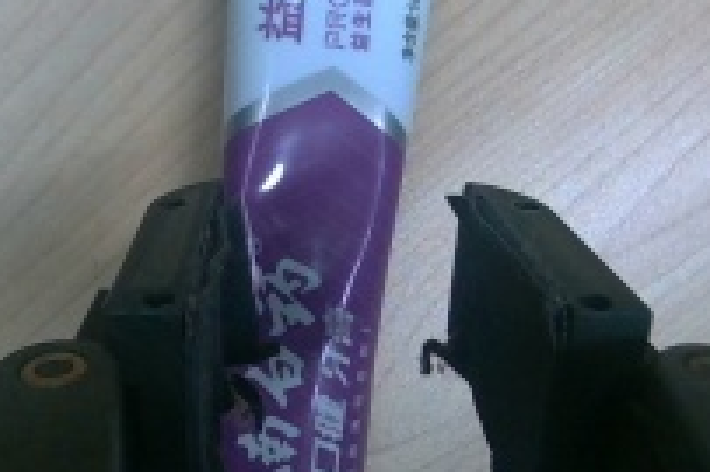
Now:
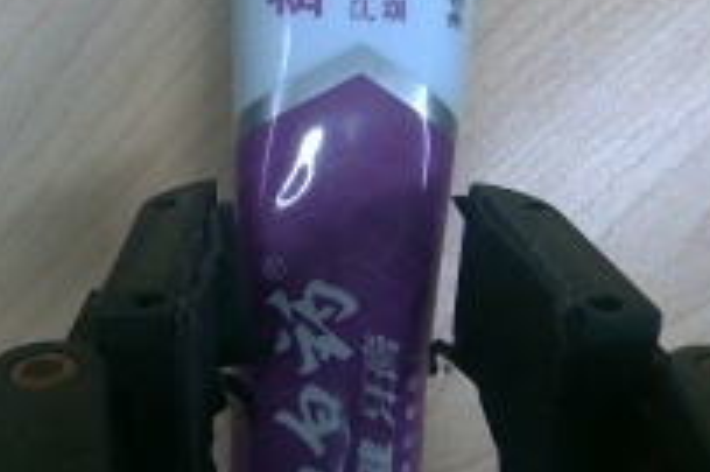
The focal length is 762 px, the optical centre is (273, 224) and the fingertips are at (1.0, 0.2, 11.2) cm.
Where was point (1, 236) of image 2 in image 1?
[11, 218]
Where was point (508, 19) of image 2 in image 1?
[452, 60]
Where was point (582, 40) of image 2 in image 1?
[511, 82]
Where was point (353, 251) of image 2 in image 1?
[320, 236]
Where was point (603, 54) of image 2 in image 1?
[528, 94]
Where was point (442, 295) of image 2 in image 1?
[409, 284]
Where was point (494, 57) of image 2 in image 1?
[440, 91]
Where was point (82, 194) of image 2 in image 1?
[86, 185]
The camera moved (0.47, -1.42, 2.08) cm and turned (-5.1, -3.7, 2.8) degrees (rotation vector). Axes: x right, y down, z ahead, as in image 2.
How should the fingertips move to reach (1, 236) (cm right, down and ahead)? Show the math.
Match in image 1: (11, 218)
Lens distortion: small
Corrected for the turn = (11, 218) rotated by (5.1, 3.7, -2.8) degrees = (62, 162)
Shift in y = 162 − 236 = -74 px
Pixels from centre = 162 − 224 = -62 px
Depth = (focal length × move down − pixels from centre × move ahead) / shift = (762 × (-1.42) − (-62) × 2.08) / (-74) = (-1082.04 − (-128.96)) / (-74) = -953.08 / (-74) = 12.9 cm
Right of the camera = (x − centre x) × depth / focal length = (1 − 273) × 12.9 / 762 = -4.6 cm
Down from the camera = (y − centre y) × depth / focal length = (236 − 224) × 12.9 / 762 = 0.2 cm
From the fingertips = (right, down, depth) − fingertips = (-4.6, 0.2, 12.9) − (1.0, 0.2, 11.2) = (-5.6, 0.0, 1.7) cm
If I closed now, would that point be between the fingertips? no
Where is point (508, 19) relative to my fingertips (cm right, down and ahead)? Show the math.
Match in image 1: (452, 60)
Lens distortion: small
Corrected for the turn = (452, 60) rotated by (5.1, 3.7, -2.8) degrees = (500, -26)
Shift in y = -26 − 19 = -45 px
Pixels from centre = -26 − 224 = -250 px
Depth = (focal length × move down − pixels from centre × move ahead) / shift = (762 × (-1.42) − (-250) × 2.08) / (-45) = (-1082.04 − (-520)) / (-45) = -562.04 / (-45) = 12.5 cm
Right of the camera = (x − centre x) × depth / focal length = (508 − 273) × 12.5 / 762 = 3.9 cm
Down from the camera = (y − centre y) × depth / focal length = (19 − 224) × 12.5 / 762 = -3.4 cm
From the fingertips = (right, down, depth) − fingertips = (3.9, -3.4, 12.5) − (1.0, 0.2, 11.2) = (2.9, -3.6, 1.3) cm
If I closed now, would that point be between the fingertips? no
